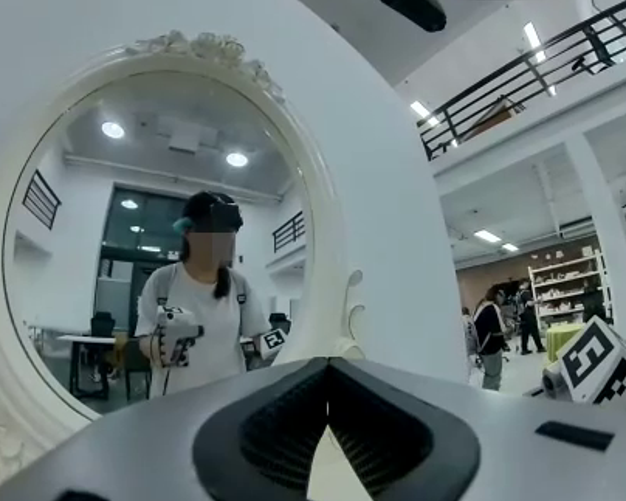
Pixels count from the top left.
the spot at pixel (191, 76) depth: 13.8 in
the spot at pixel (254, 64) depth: 14.6 in
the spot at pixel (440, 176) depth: 106.2 in
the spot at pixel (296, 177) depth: 16.8 in
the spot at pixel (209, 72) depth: 14.1 in
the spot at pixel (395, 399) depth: 2.6 in
